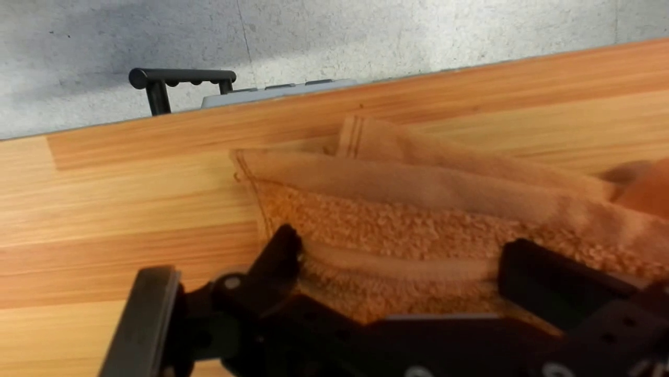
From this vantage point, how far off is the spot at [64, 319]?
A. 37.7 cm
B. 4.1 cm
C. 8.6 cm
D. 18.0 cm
D. 18.0 cm
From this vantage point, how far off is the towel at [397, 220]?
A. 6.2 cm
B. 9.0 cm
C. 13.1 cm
C. 13.1 cm
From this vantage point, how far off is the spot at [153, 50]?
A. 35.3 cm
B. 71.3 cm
B. 71.3 cm
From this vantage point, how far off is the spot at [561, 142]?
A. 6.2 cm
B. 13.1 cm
B. 13.1 cm
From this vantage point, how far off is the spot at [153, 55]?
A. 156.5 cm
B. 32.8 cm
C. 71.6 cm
C. 71.6 cm
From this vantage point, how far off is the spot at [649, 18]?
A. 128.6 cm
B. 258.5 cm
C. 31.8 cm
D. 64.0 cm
D. 64.0 cm
